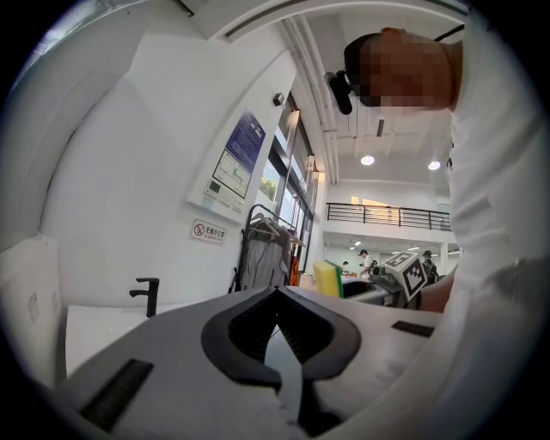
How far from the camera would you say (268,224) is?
3.673 ft

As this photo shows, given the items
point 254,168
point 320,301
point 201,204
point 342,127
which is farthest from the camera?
point 342,127

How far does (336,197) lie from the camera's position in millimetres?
5312

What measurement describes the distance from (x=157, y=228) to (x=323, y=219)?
193.81 inches

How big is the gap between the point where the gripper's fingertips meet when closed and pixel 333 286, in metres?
0.138

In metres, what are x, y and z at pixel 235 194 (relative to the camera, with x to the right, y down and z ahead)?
(-0.281, -0.174, 0.860)

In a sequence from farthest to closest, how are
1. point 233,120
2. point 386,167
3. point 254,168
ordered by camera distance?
point 386,167 → point 254,168 → point 233,120

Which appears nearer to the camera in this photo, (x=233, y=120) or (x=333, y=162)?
(x=233, y=120)

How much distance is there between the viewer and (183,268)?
0.588 meters

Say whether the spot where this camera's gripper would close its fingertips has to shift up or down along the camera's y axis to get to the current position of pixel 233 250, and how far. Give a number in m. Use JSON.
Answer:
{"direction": "down", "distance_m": 0.171}

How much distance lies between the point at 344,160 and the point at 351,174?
0.815 m

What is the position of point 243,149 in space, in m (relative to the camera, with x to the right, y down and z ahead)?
(-0.245, -0.526, 0.876)

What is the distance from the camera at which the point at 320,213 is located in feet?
14.857

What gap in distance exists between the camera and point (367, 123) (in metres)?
3.100

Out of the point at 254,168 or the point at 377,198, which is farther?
the point at 377,198

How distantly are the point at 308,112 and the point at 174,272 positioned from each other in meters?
4.184

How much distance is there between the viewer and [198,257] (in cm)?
67.4

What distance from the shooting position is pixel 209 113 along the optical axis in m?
0.612

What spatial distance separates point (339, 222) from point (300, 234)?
2.438 m

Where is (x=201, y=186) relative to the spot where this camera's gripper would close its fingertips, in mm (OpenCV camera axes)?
(-412, -236, 519)

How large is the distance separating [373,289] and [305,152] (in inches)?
177.17

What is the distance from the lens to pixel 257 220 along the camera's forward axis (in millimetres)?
1169

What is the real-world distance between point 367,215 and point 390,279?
563.4 centimetres

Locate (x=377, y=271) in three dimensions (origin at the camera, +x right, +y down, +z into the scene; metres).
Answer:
(0.220, 0.114, 0.229)

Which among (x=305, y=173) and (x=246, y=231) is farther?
(x=305, y=173)

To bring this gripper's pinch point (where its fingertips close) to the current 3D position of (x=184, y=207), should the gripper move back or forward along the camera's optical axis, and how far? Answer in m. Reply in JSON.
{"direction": "forward", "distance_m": 0.484}

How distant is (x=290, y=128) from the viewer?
262.1cm
